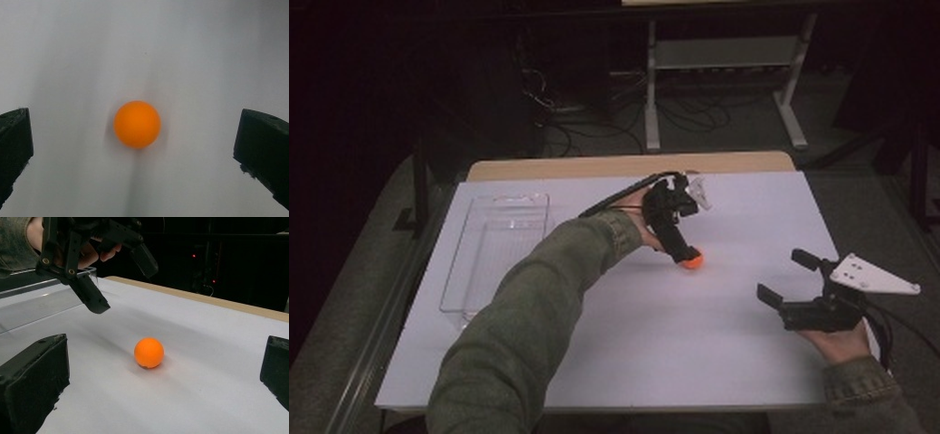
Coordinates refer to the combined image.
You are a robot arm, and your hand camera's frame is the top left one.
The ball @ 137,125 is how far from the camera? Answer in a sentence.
Along the camera's viewing axis, the ball @ 137,125 is 163 mm out.
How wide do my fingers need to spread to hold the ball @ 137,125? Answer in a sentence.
From the image, the width of the ball @ 137,125 is estimated at 39 mm.
